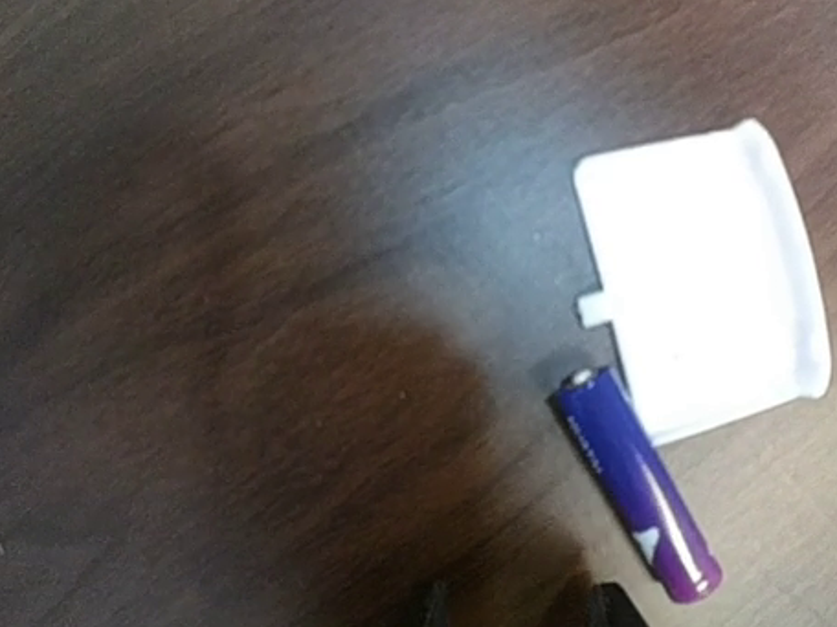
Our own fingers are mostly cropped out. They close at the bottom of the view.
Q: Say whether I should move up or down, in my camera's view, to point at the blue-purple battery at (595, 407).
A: up
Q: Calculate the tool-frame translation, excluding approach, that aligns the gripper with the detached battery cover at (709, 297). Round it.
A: 3 cm to the right, 4 cm up
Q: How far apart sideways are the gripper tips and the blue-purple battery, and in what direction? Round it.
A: 1 cm to the right
